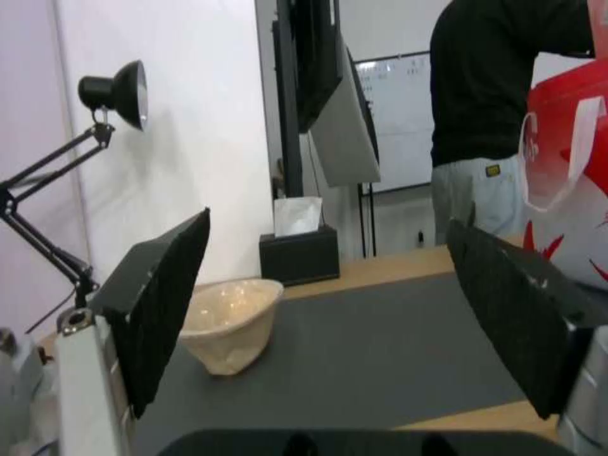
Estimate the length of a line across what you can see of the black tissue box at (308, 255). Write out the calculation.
True size ~ 19.3 cm
Edges: (261, 262), (337, 251)
Size in pixels = sqrt((337 - 261)**2 + (262 - 251)**2) = 77 px
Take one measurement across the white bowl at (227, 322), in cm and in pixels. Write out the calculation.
True size ~ 15.5 cm
Edges: (212, 374), (241, 280)
Size in pixels = sqrt((241 - 212)**2 + (374 - 280)**2) = 98 px
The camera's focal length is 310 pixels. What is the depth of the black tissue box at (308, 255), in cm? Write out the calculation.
Distance = focal length * true size / size in pixels = 310 * 19.3 / 77 = 77.7 cm
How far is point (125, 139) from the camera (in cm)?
88.4
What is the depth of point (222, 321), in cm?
52.3
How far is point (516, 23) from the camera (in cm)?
110.9
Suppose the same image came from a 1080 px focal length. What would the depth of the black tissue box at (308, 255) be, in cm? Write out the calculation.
Distance = focal length * true size / size in pixels = 1080 * 19.3 / 77 = 270.7 cm
